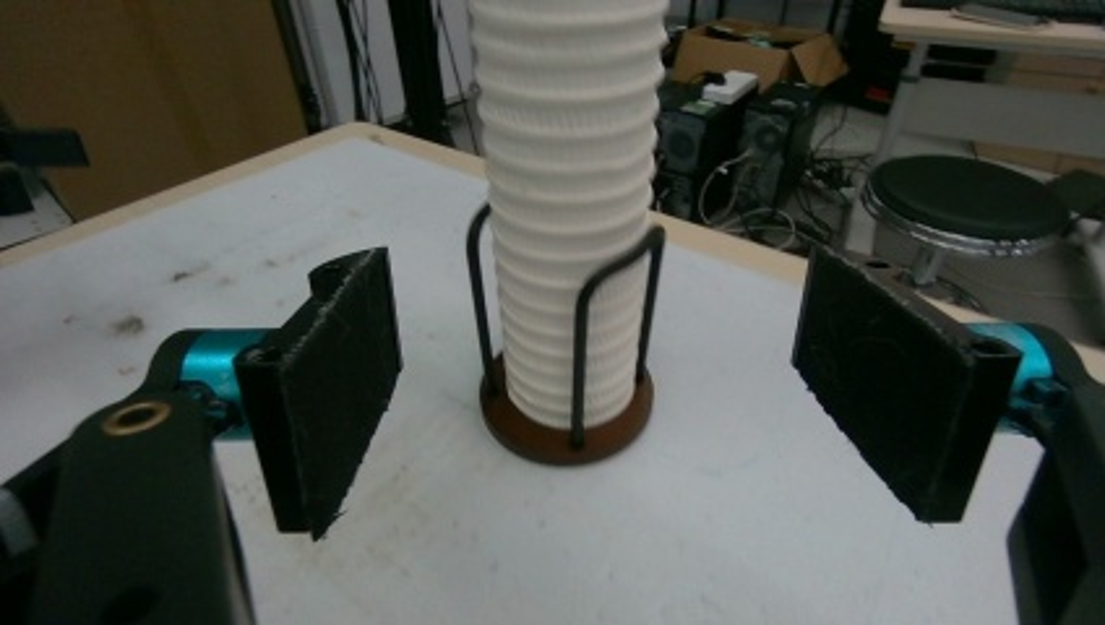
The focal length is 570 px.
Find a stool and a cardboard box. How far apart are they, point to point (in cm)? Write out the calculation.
Stool: pixel (968, 207), depth ≈ 96.3 cm
Cardboard box: pixel (780, 53), depth ≈ 219.7 cm
Offset in the image plane ≈ 84.6 cm
Depth offset = 219.7 - 96.3 = 123.4 cm
Distance = sqrt(offset in the image plane^2 + depth offset^2) = sqrt(84.6^2 + 123.4^2) = 149.6 cm
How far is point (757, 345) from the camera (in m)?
0.39
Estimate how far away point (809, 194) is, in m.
1.93
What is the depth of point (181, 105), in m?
1.70
